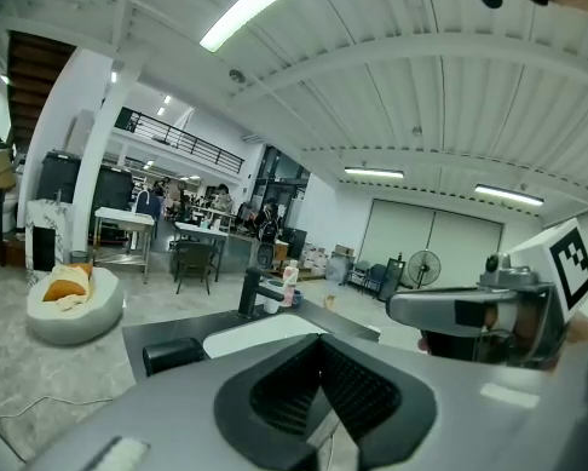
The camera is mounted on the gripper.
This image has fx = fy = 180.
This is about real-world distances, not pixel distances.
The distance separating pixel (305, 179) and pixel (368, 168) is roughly 297 centimeters.
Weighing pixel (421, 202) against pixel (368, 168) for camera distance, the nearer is pixel (368, 168).
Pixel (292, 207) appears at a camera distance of 615 centimeters.
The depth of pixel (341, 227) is 516 centimeters.
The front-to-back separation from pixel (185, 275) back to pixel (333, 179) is 245 centimeters.
